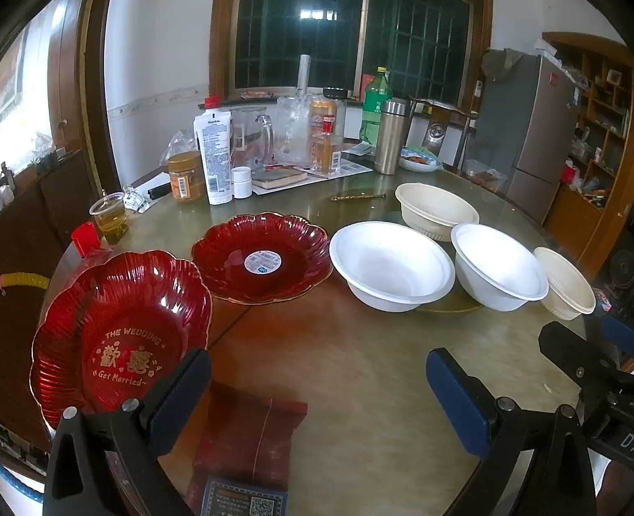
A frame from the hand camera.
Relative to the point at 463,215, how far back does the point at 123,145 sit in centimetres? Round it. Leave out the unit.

91

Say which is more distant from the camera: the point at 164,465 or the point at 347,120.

point at 347,120

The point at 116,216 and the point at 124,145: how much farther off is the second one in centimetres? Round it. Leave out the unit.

95

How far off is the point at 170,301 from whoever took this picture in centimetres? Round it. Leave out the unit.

22

